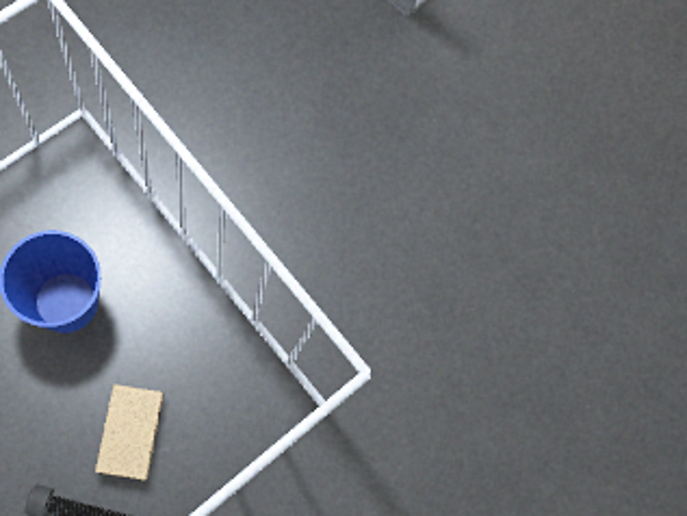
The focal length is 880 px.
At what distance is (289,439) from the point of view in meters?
0.549

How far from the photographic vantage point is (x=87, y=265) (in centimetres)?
71.6

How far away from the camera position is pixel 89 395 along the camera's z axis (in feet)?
2.412

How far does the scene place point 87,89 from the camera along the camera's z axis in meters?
0.809

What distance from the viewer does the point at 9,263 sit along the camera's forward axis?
67.6cm

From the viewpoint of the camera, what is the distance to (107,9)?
0.835 metres

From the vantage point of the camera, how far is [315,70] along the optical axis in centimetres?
85.1

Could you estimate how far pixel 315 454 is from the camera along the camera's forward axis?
0.752 meters
